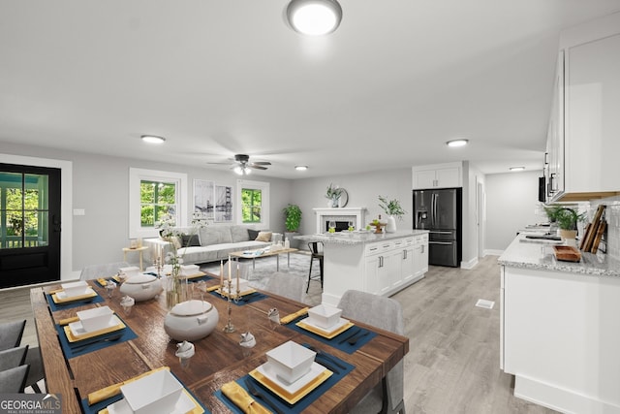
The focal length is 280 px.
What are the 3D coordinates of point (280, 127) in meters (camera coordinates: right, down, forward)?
(-0.39, -1.05, 3.74)

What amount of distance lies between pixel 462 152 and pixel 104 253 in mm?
7122

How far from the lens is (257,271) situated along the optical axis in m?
5.80

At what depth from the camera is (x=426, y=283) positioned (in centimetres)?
496

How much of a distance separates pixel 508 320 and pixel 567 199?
4.14 feet

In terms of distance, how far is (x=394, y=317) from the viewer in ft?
5.08

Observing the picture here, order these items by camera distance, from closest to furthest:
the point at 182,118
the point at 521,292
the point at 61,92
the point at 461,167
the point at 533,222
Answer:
the point at 521,292
the point at 61,92
the point at 182,118
the point at 461,167
the point at 533,222

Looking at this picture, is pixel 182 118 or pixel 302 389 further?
pixel 182 118

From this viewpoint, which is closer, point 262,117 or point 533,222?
point 262,117

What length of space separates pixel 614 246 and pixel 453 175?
4188 mm

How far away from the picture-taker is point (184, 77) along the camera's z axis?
2.33m

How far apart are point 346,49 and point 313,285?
3731 millimetres

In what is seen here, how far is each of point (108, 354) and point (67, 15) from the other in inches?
71.6

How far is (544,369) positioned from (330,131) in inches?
126

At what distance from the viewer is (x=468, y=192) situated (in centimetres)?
617

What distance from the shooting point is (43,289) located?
2078 mm

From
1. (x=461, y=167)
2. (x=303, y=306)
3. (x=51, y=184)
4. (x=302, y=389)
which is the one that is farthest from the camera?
(x=461, y=167)

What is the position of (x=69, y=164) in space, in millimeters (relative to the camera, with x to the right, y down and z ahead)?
(-4368, -773, 5129)

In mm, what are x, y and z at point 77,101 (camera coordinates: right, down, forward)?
(-2310, -1051, 2814)

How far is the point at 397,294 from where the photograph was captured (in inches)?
172

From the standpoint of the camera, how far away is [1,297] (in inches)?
165

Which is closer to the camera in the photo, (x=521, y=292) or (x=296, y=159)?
(x=521, y=292)

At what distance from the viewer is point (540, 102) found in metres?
2.81
